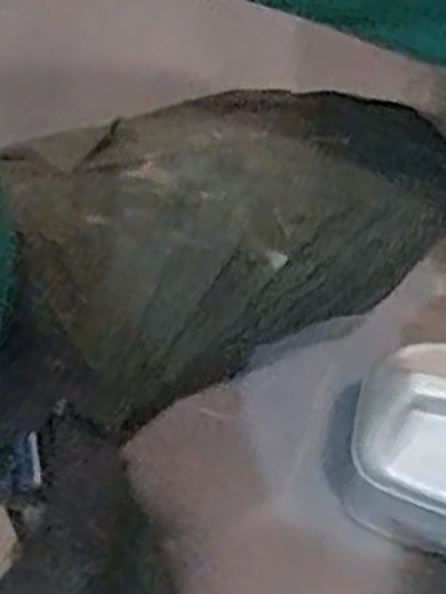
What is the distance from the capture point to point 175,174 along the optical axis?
60.4 centimetres

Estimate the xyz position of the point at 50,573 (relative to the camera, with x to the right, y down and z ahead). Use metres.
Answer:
(-0.090, 0.144, 0.507)

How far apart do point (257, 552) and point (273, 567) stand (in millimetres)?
18

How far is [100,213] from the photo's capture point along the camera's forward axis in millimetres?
589

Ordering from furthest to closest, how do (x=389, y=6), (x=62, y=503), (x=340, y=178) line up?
(x=340, y=178) > (x=62, y=503) > (x=389, y=6)

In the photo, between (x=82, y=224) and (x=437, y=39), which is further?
(x=82, y=224)

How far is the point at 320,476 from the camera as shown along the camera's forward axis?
795mm

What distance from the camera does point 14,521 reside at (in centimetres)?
49.7

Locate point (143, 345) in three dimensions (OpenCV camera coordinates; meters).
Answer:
(-0.048, 0.030, 0.588)

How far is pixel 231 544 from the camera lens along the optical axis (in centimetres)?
80.7

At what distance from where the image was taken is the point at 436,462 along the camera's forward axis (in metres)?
0.59

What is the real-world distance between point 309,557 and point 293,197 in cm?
32.2

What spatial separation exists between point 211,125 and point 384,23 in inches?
8.42

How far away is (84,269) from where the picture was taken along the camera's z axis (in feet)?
1.90

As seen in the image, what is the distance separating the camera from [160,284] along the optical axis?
59.7 cm

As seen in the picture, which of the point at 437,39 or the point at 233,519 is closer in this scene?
the point at 437,39

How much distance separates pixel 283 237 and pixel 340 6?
0.21m

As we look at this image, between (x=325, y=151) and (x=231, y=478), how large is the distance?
0.30 meters

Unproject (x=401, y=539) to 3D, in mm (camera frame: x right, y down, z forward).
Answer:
(143, 194, 764)

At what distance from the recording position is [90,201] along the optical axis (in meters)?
0.59

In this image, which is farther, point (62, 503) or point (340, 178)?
point (340, 178)

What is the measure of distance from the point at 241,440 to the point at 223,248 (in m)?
0.26

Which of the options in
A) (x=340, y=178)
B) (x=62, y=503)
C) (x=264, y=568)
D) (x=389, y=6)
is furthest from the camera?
(x=264, y=568)
